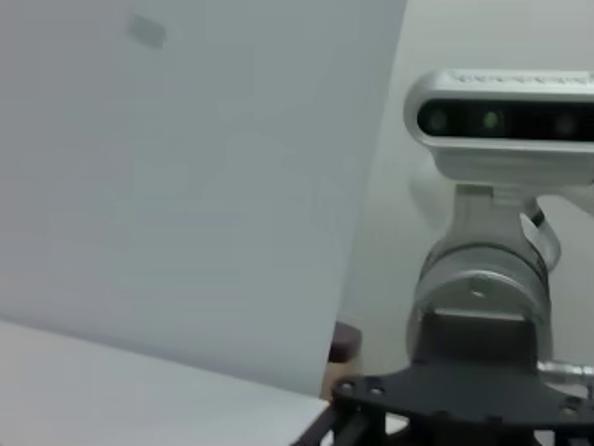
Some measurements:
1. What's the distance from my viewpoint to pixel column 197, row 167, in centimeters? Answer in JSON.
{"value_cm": 88.3}
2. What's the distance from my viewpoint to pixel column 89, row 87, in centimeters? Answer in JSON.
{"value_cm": 88.4}
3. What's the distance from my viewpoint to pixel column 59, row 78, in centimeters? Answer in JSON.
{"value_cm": 88.5}
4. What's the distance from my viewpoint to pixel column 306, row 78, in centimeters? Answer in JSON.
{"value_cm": 86.5}
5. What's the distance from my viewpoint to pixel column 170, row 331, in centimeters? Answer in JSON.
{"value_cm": 90.0}
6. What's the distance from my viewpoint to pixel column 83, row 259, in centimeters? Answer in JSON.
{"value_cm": 90.0}
